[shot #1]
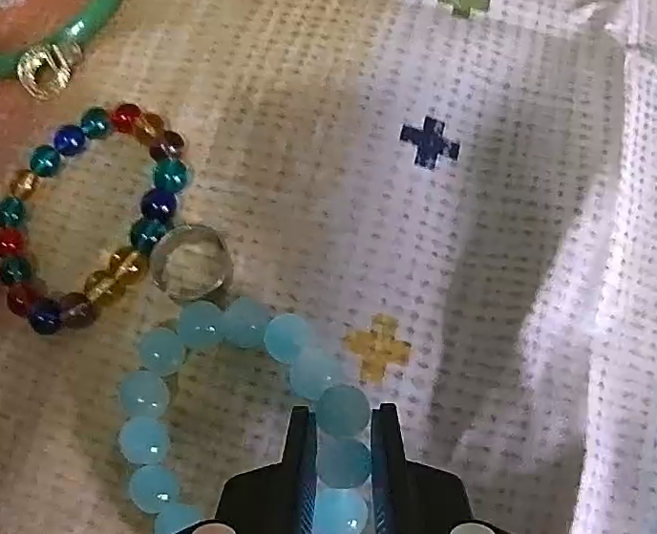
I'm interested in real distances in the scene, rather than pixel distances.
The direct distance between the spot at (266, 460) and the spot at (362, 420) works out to 0.024 metres.
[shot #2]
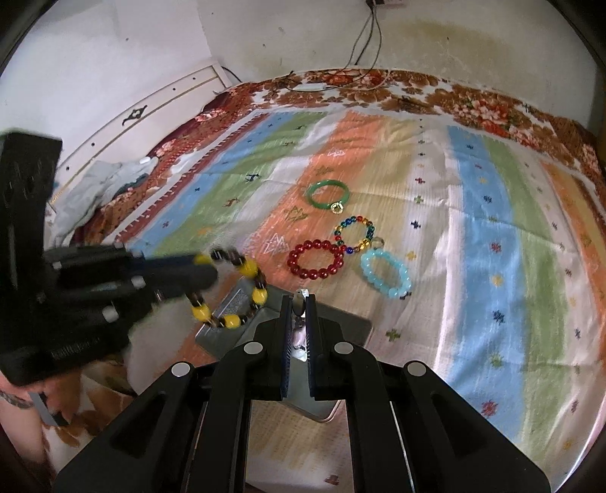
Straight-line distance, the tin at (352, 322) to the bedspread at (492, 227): 0.307 metres.
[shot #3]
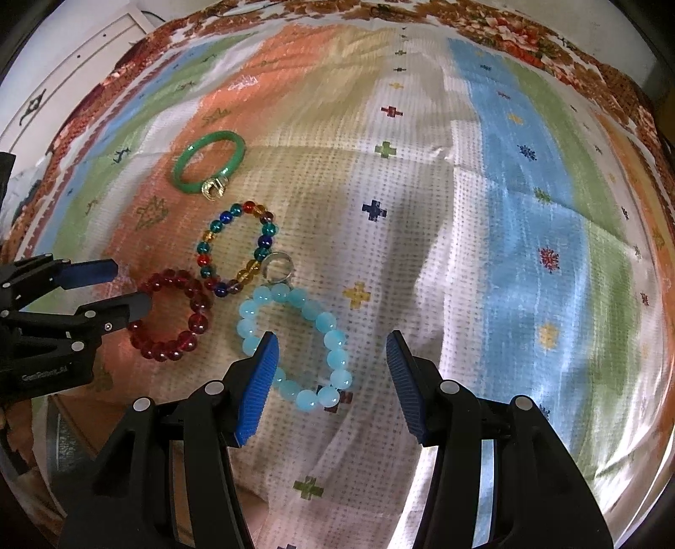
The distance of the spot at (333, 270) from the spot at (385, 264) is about 0.031 metres.
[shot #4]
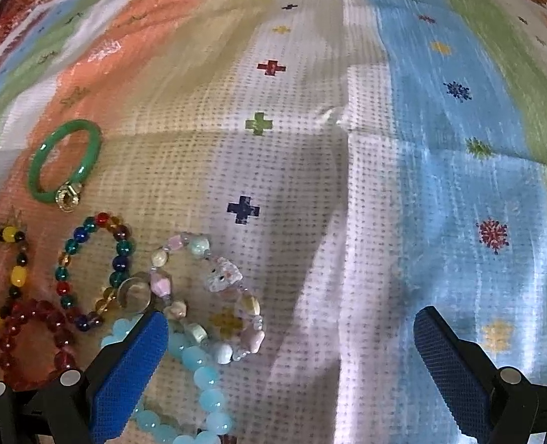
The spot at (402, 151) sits 0.168 metres from the camera.
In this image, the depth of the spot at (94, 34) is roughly 0.290 metres.
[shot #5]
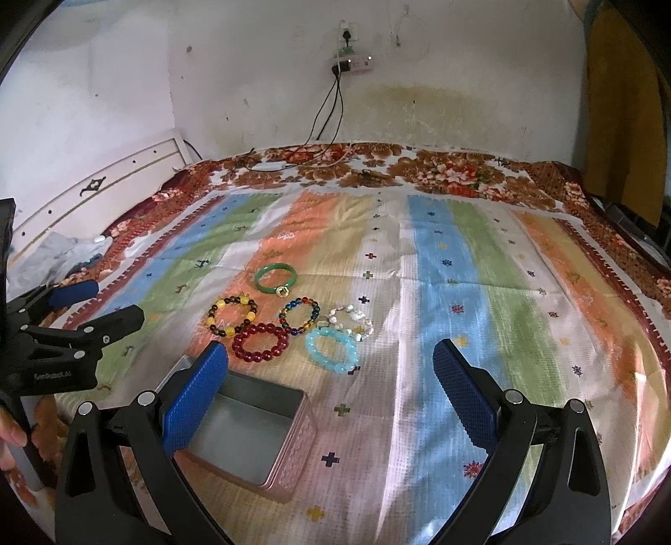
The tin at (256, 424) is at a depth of 0.230 metres.
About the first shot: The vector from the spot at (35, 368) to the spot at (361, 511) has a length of 0.090 metres.
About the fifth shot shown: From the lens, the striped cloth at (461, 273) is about 0.417 metres away.
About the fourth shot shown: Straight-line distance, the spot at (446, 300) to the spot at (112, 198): 0.200 metres.
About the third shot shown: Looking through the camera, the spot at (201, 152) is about 0.210 metres away.
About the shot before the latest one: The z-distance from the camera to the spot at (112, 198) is 0.177 metres.
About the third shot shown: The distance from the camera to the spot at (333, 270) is 0.156 metres.
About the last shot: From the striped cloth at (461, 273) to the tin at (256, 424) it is 0.393 metres.
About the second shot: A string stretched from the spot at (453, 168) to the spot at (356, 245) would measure 0.296 metres.
